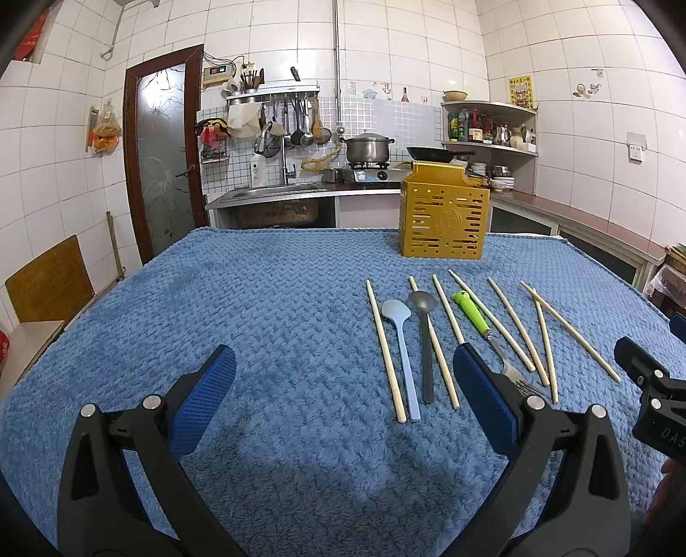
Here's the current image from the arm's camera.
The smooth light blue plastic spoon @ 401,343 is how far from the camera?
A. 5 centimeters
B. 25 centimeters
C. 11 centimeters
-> B
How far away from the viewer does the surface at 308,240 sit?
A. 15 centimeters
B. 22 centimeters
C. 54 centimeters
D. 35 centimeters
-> C
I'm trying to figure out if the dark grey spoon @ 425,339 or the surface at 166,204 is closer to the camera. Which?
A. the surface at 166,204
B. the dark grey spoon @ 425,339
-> B
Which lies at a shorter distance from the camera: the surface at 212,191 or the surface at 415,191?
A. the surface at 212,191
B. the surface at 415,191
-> B
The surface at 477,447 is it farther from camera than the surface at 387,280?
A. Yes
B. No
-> B
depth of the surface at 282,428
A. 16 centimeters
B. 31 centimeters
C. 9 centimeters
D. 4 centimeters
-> A
